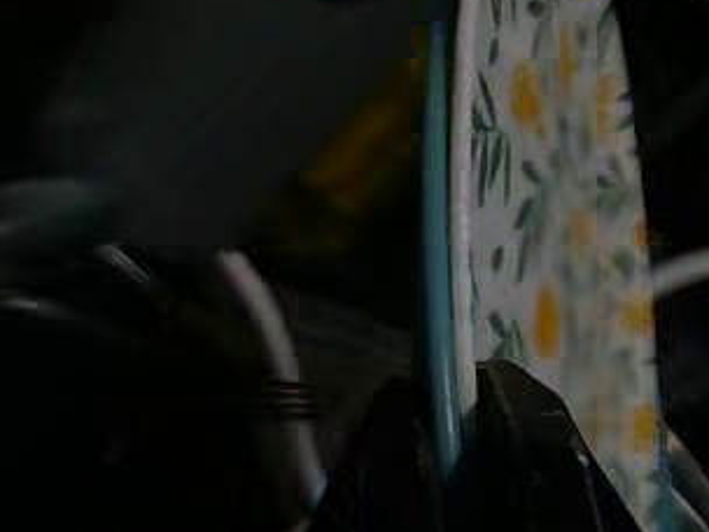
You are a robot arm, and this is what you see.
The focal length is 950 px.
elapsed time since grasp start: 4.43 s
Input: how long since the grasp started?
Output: It's been 4.43 s since the grasp started.
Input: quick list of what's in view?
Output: patterned plate, blue-green rim, dark gripper fingers, pale curved rods
Input: How far into the scene is the spot at (x=260, y=122), counting from the camera, in centimeters?
Output: 33
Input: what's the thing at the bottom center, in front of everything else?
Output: Those look like the dark fingers of the gripper.
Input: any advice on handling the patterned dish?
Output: Grip it gently but firmly near the rim, since it could slip or chip.
Input: How far is the spot at (x=283, y=106) from me, looking through this camera, in centimeters?
Output: 33
